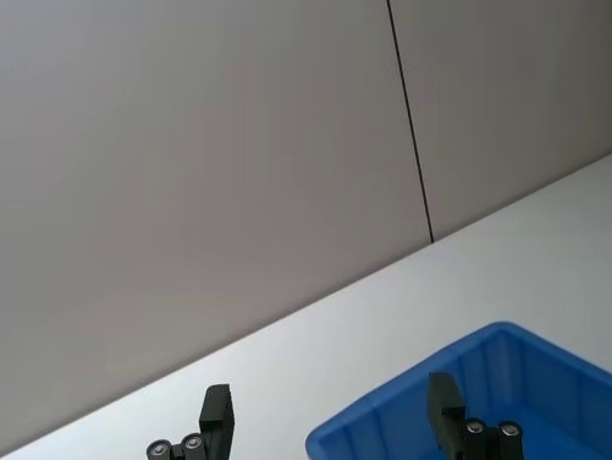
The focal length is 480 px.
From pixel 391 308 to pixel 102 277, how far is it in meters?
0.308

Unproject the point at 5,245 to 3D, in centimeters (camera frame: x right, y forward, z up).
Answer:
(-27.0, 42.7, -1.4)

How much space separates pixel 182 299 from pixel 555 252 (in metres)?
0.430

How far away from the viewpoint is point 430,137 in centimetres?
62.4

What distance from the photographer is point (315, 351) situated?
0.501 meters

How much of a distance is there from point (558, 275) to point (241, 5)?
439mm

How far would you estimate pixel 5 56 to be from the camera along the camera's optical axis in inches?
15.77

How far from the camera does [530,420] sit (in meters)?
0.352

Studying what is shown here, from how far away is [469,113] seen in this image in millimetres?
642

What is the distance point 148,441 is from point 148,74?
34.1 cm

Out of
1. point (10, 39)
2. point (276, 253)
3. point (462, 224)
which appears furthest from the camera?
point (462, 224)

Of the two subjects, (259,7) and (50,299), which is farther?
(259,7)

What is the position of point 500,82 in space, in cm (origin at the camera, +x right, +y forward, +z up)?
(26.3, 65.0, 19.9)

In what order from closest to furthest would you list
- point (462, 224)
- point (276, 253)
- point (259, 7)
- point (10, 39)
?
point (10, 39)
point (259, 7)
point (276, 253)
point (462, 224)

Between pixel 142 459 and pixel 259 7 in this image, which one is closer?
pixel 142 459

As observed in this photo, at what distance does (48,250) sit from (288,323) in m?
0.265

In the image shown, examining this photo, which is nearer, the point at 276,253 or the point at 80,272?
the point at 80,272

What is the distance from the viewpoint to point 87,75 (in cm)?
43.1

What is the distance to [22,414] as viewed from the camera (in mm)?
469

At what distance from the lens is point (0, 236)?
424 mm

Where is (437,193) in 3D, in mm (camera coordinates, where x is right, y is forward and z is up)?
(178, 652, 49)

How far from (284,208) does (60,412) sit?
31.7 centimetres

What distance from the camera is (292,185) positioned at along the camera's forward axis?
1.811ft
